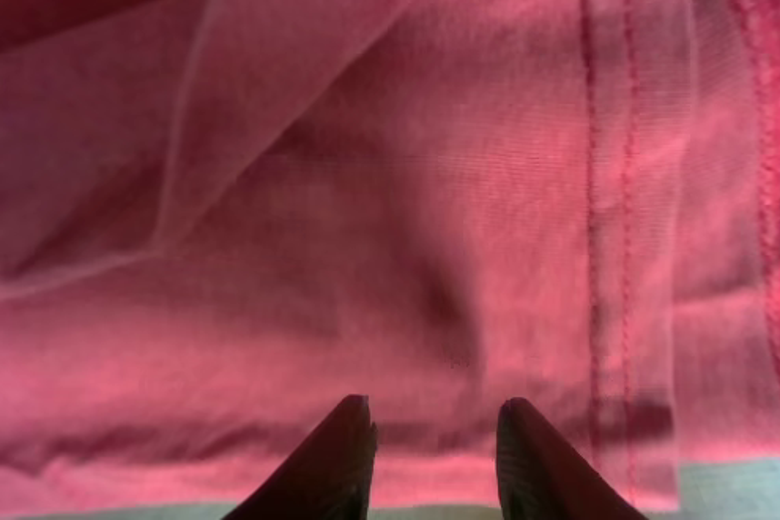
**the move, not forward, that aims the claw at the cloth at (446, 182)? (in centimetres)**
That's 0.2 centimeters right and 4.2 centimeters up.

**What's the remaining forward stroke to the cloth? (in centimetres)**
About 1.4 centimeters along the axis.

